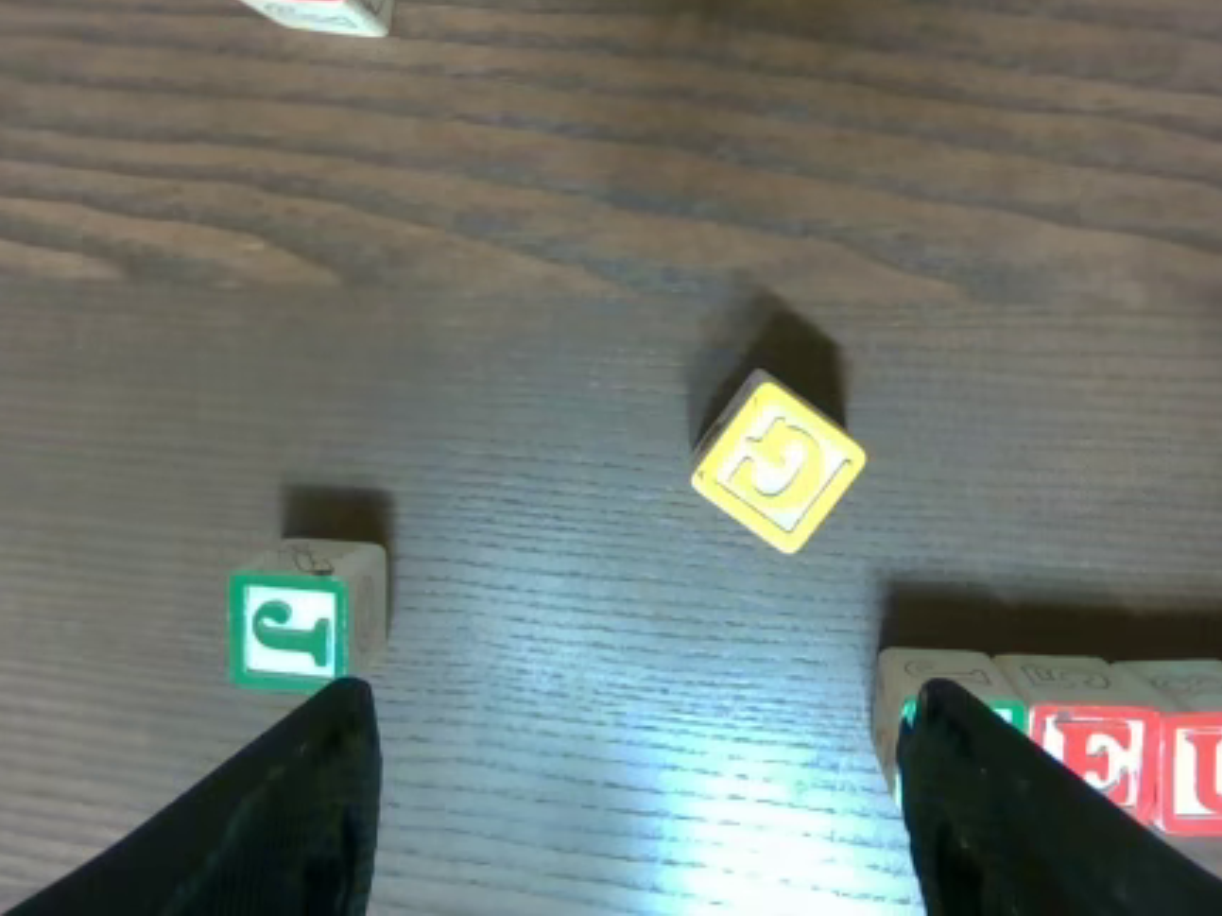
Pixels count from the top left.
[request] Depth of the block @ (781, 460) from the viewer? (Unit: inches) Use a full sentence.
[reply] Along the camera's viewing axis, the block @ (781, 460) is 8.3 in out.
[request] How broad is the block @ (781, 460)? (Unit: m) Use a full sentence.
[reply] For the block @ (781, 460), the width is 0.033 m.
